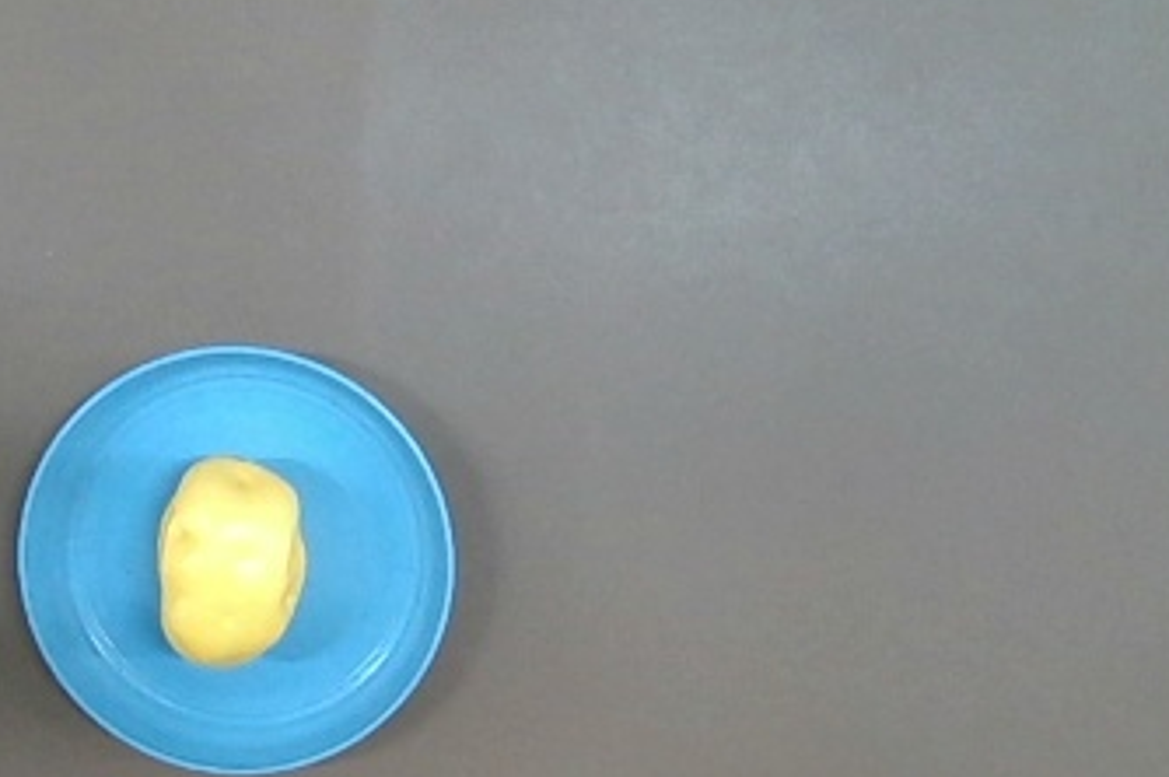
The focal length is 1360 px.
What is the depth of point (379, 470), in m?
0.625
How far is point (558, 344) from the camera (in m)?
0.624
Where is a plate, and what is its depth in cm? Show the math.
Location: (358, 642)
Endpoints: (19, 561), (453, 561)
Size in the image = 453 - 19 = 434 px
Actual size: about 19.9 cm
Distance from the camera = focal length * actual size / size in the image = 1360 * 19.9 / 434 = 62.4 cm
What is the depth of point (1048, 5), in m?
0.602
